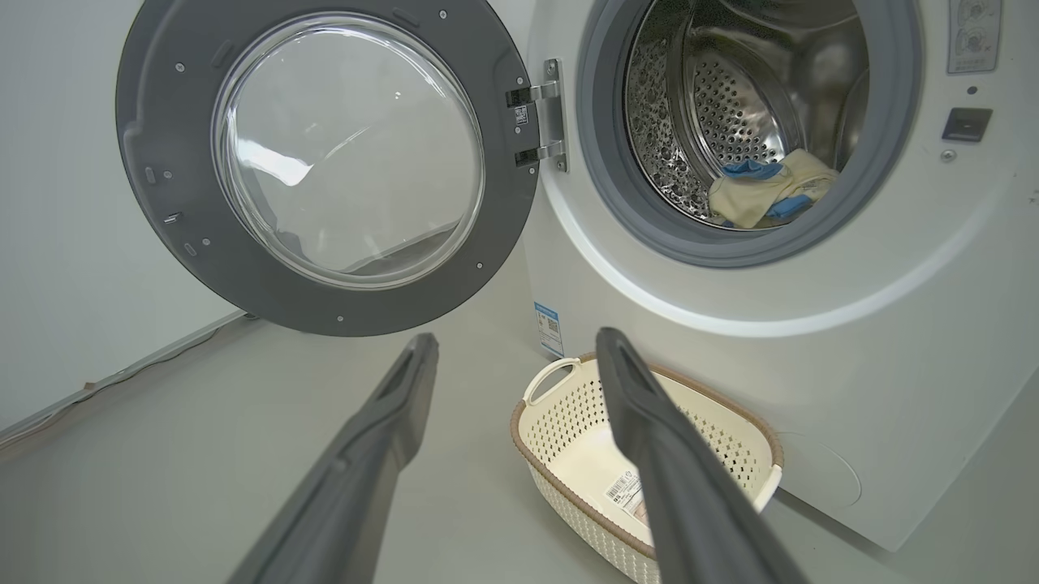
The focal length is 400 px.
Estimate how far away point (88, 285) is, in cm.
92.9
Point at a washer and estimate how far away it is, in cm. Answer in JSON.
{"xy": [355, 132], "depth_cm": 43.0}
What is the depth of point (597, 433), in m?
0.636
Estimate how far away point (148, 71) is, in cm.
35.1
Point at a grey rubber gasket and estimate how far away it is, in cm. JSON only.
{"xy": [189, 39], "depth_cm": 35.2}
